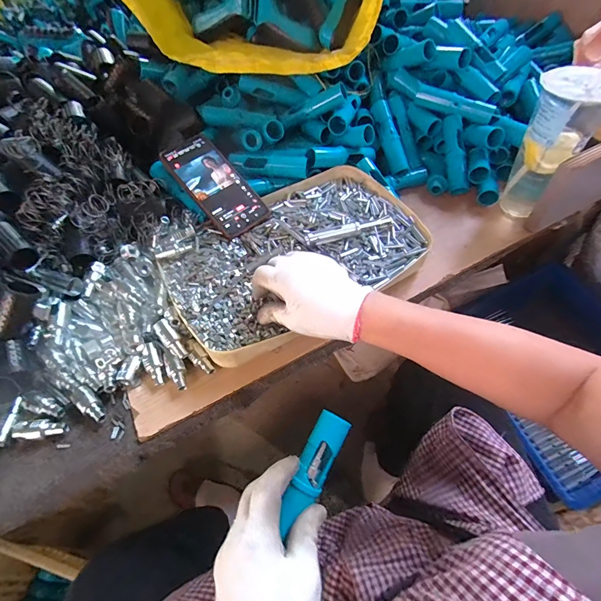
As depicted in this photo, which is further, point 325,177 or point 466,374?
point 325,177

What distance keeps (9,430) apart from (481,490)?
56.2 centimetres

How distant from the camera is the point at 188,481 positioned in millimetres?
833

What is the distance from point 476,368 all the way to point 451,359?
2.4cm

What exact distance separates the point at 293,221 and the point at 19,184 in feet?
1.298

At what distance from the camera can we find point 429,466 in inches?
19.57

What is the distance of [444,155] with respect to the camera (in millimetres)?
589

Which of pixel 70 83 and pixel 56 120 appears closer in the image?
pixel 56 120

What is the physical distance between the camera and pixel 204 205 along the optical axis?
0.495 meters

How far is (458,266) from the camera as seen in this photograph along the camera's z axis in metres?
0.508

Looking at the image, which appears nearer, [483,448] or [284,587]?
[284,587]

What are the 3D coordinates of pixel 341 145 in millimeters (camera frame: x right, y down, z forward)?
(67, -253, 580)

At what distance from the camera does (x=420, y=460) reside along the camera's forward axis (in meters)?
0.512

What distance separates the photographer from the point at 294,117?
0.590 meters

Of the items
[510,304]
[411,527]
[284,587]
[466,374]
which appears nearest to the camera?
[284,587]

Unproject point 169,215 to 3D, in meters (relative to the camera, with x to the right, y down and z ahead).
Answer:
(-0.189, -0.122, 0.511)

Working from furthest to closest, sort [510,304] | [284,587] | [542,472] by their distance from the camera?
1. [510,304]
2. [542,472]
3. [284,587]

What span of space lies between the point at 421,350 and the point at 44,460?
16.25 inches

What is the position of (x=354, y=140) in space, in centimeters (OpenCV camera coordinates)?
(8.5, -25.4, 56.3)

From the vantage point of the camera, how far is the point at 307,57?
1.849 ft

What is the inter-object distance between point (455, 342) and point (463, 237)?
261mm

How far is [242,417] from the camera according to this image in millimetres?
994

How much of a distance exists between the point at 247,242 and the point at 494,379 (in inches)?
13.07
